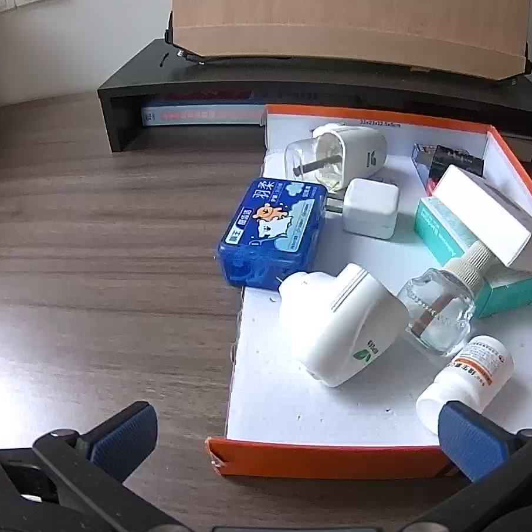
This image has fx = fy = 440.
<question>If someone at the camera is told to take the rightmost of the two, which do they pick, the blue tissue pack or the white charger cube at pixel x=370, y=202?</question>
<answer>The white charger cube.</answer>
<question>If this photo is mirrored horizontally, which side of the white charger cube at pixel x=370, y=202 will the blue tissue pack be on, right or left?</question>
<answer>Right.</answer>
